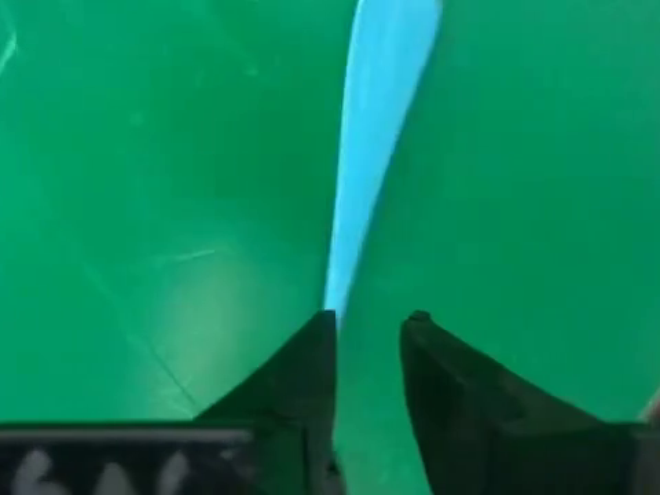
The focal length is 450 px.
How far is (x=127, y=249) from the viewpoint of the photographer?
116 millimetres

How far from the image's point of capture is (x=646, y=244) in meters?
0.155

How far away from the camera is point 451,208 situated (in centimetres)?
13.2

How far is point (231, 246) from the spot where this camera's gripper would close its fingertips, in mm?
44

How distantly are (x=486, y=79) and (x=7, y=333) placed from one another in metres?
0.145

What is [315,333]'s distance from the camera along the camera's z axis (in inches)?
3.51

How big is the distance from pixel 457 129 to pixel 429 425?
7.8 cm

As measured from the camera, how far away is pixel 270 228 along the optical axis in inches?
4.84

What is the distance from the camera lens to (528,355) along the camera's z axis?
16.8cm

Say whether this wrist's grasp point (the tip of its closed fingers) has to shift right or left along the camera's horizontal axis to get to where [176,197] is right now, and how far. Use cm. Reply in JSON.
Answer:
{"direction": "left", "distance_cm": 4.9}

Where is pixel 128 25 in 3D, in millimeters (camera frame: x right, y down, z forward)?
(-43, -47, 94)

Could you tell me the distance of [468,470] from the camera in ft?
0.210

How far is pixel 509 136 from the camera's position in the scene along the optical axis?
126 mm

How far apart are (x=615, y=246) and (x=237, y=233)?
5.01 inches

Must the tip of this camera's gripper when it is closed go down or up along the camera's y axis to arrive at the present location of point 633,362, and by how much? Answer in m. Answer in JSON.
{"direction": "down", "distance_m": 0.027}

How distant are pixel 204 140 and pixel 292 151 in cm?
2.2

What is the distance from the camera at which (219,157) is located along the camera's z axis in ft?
0.366

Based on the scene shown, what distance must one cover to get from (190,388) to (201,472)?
113mm

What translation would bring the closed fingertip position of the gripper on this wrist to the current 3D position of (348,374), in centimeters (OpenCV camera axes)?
(-0.3, 2.3, 4.3)

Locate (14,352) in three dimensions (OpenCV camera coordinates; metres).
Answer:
(-0.088, 0.029, 0.122)

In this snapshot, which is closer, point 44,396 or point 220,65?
point 220,65

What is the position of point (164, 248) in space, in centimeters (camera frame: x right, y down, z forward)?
(-4.4, 0.0, 11.8)

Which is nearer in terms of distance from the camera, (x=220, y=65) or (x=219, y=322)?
(x=220, y=65)

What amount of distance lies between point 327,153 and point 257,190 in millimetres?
21
